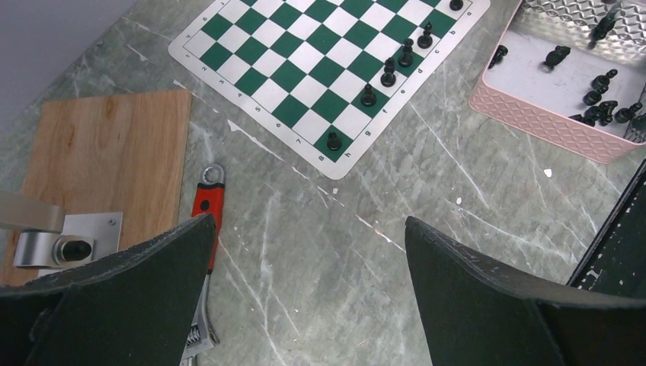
- Still short of the wooden plank at 106,162 after the jaws advance 9 centimeters straight ahead?
A. Yes B. No
- A. Yes
- Determine whether the board at 288,55 is within 20 centimeters of the end-effector fingertips.
A. No B. Yes
- A. No
- Am I to the right of the wooden plank at 106,162, meaning I should slide left?
A. Yes B. No
- A. Yes
